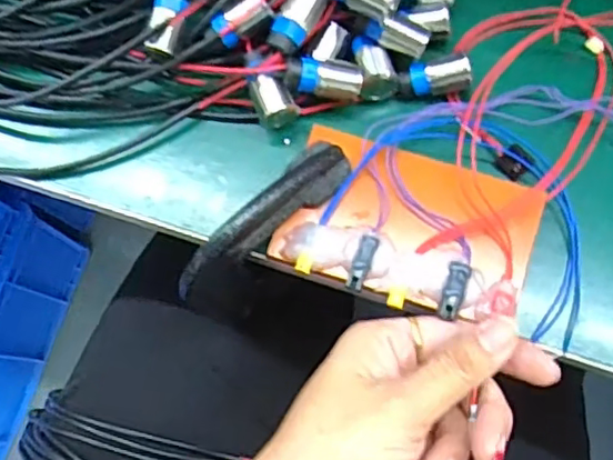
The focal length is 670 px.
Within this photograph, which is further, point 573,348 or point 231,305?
point 231,305

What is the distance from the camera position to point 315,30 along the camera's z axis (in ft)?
1.10

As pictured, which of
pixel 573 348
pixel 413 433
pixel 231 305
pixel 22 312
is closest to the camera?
pixel 413 433

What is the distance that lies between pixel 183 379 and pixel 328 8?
0.804 ft

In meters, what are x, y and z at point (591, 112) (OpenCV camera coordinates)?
(0.138, -0.057, 0.322)

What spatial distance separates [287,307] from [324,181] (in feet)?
0.46

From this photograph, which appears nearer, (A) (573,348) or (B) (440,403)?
(B) (440,403)

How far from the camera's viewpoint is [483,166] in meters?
0.34

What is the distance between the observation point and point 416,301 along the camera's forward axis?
1.000 ft

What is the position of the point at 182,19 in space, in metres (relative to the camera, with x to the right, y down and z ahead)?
(-0.059, -0.100, 0.324)

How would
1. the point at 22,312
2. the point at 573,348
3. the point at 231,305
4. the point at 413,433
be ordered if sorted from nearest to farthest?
the point at 413,433, the point at 573,348, the point at 231,305, the point at 22,312

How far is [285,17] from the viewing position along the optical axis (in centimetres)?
32.3

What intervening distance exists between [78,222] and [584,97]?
2.951 feet

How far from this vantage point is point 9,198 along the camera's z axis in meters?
0.86

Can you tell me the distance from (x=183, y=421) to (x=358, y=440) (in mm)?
206

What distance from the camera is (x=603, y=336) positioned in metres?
0.31

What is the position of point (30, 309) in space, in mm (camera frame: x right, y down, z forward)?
(-401, 115, 994)

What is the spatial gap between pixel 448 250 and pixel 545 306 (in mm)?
54

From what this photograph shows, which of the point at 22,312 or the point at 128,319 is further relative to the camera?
the point at 22,312

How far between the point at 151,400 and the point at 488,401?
23.2 cm

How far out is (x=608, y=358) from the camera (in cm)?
30.4

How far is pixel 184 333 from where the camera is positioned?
1.420 feet

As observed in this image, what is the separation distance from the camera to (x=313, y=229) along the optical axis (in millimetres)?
314
